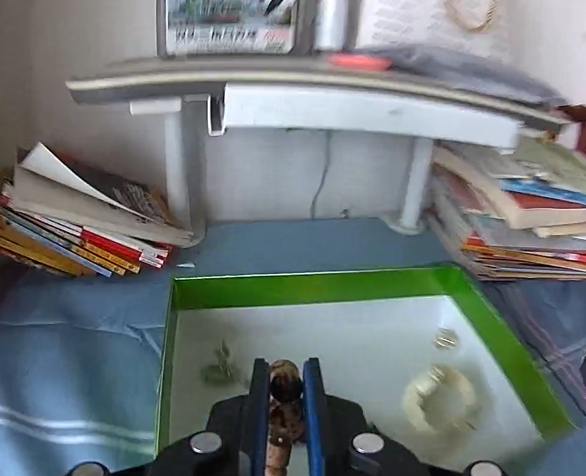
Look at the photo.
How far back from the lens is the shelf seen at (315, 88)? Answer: Estimated at 0.246 metres.
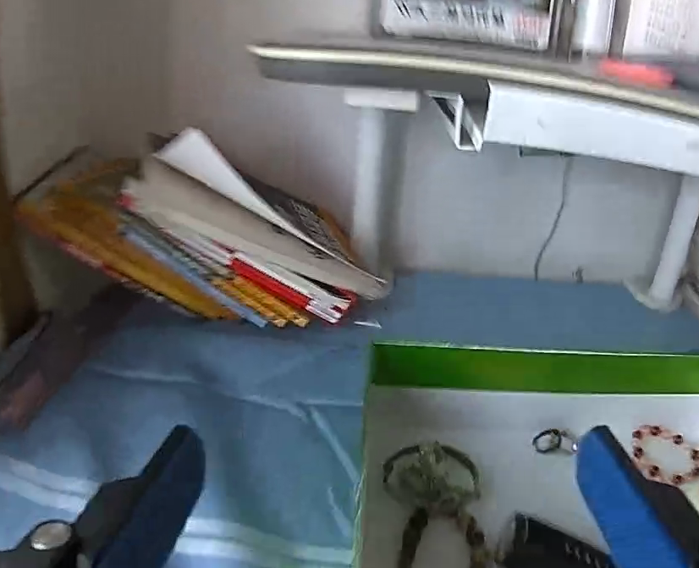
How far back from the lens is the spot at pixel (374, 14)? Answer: Estimated at 0.332 metres.
